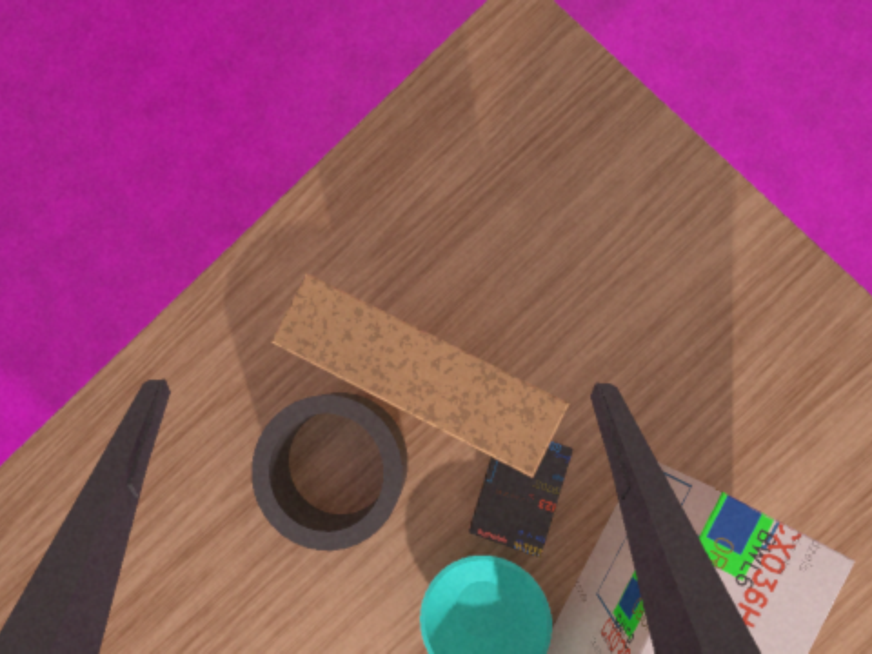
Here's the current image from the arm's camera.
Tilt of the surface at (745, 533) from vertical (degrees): 90
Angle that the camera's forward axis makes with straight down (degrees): 4
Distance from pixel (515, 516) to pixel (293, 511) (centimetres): 15.1
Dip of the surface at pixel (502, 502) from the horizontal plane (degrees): 0
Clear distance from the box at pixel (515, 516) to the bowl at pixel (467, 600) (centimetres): 1.3
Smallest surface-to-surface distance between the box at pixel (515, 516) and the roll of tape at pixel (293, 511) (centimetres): 5.2
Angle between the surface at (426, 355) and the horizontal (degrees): 0
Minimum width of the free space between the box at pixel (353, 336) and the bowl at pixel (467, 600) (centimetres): 8.5
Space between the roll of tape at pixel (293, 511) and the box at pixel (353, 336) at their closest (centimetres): 2.5
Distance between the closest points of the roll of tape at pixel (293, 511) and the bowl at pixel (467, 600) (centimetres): 5.0
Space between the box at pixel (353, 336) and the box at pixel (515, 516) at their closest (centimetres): 0.4
